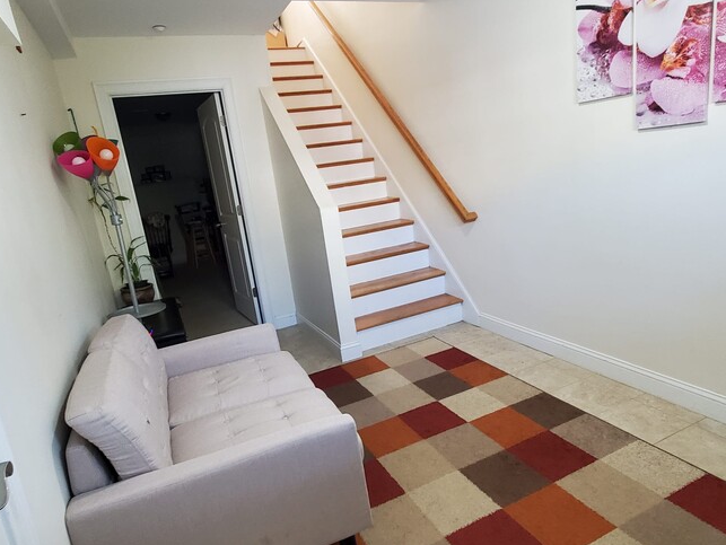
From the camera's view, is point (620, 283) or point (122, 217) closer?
point (620, 283)

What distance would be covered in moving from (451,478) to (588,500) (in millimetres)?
514

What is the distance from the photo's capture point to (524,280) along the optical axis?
9.53 feet

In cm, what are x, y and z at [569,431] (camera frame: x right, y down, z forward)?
(96, 74, 206)

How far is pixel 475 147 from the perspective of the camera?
3027 millimetres

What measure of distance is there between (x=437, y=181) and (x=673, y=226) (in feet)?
5.35

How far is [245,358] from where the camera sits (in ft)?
7.48

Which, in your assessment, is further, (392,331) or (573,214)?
(392,331)

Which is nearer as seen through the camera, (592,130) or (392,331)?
(592,130)

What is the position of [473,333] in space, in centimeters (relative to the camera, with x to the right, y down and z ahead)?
(82, 45, 329)

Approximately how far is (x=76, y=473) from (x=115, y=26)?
2.88 metres

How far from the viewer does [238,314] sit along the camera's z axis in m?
4.50

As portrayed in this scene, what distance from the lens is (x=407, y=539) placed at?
1588 millimetres

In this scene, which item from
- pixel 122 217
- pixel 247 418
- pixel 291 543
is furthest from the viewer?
pixel 122 217

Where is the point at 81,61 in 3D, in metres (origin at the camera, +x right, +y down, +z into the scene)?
(-1.98, -1.49, 3.13)

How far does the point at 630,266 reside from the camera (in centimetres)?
223

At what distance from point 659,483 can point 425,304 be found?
6.39 ft

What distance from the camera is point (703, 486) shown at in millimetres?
1667

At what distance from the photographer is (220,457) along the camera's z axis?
1304 mm

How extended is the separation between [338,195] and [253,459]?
290 cm

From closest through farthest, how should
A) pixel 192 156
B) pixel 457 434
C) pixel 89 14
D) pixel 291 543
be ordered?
pixel 291 543, pixel 457 434, pixel 89 14, pixel 192 156

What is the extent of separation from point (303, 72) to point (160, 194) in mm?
3736

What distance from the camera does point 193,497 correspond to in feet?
4.13
